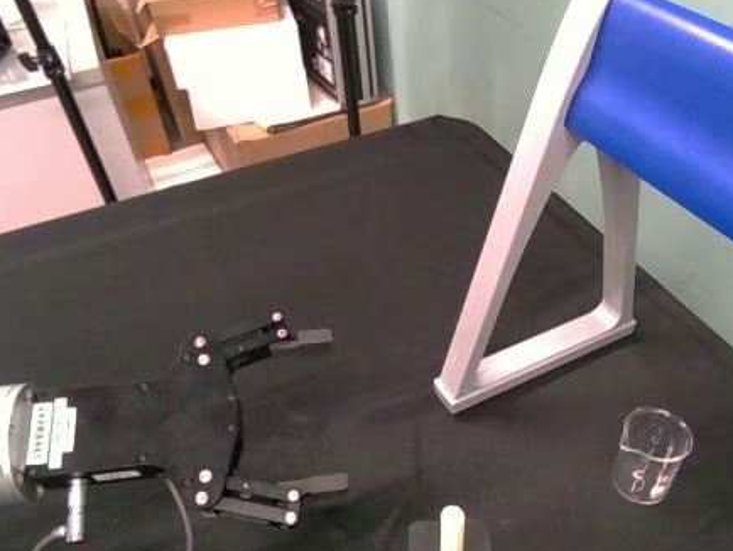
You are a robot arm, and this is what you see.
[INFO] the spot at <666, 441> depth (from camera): 39.0cm
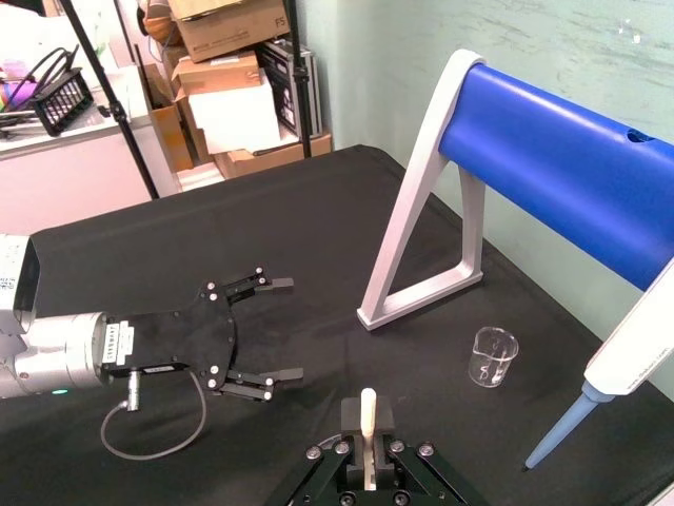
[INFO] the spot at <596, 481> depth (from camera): 34.2cm
